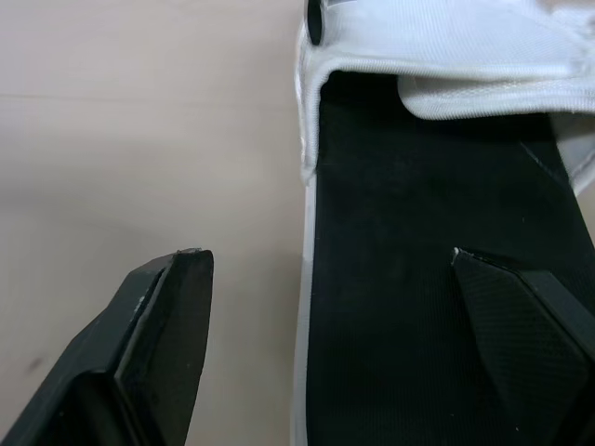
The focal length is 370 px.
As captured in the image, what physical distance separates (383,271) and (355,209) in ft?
0.071

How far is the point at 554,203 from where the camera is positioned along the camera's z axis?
0.370 ft

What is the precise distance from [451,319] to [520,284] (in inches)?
1.11

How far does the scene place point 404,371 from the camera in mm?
88

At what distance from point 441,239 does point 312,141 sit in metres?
0.052

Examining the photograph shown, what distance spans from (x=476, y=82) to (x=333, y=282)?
0.078 meters

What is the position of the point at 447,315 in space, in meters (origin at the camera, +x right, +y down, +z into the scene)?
(0.039, 0.024, 0.095)

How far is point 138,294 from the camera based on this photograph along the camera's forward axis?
0.215ft

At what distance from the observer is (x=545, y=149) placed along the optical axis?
0.120 metres

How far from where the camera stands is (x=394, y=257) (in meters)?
0.103

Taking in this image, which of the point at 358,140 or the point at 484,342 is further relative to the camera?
the point at 358,140

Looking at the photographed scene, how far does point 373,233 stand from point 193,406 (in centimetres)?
6.5

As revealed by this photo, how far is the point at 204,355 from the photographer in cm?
8.3

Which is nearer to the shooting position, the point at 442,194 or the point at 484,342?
the point at 484,342

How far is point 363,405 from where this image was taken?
8.3 cm

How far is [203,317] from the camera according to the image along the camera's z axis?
0.085m

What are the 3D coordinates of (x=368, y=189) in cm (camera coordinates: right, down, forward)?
(2.2, -1.1, 11.5)

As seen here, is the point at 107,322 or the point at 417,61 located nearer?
the point at 107,322

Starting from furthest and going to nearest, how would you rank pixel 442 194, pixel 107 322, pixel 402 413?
pixel 442 194 → pixel 402 413 → pixel 107 322

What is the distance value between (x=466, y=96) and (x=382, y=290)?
6.9cm

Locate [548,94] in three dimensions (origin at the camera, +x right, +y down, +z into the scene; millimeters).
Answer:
(80, -42, 114)

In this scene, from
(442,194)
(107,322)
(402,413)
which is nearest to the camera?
(107,322)

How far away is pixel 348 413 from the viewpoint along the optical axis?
8.2 cm
